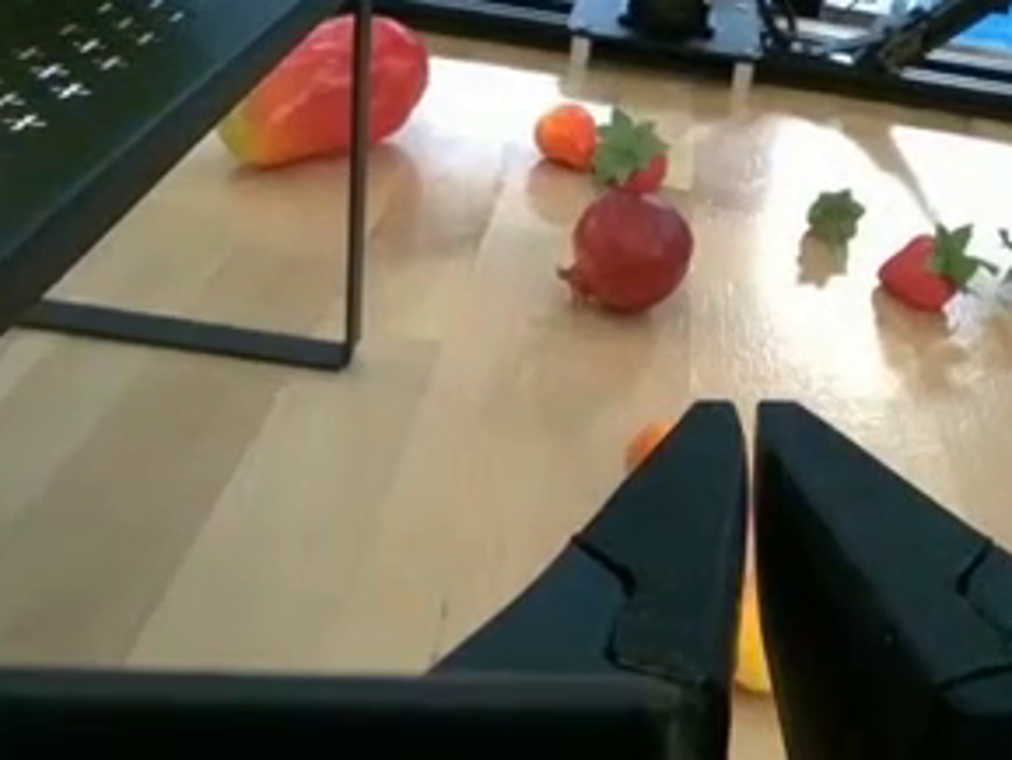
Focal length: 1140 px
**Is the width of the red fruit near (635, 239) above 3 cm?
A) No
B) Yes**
B

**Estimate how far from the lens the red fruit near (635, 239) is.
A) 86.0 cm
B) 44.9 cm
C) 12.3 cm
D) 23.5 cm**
B

